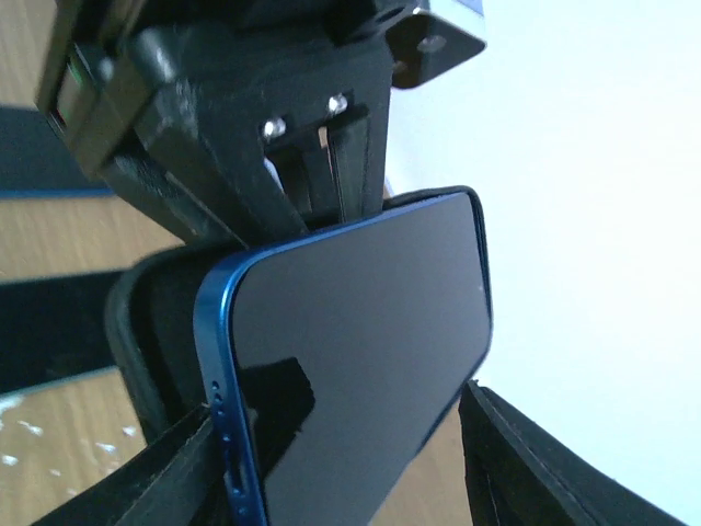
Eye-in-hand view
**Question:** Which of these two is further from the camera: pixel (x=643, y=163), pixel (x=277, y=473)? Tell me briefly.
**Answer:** Pixel (x=643, y=163) lies farther out.

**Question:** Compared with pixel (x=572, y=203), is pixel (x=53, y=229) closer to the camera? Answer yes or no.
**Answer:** Yes

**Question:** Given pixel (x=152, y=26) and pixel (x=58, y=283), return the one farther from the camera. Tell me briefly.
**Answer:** Pixel (x=58, y=283) is more distant.

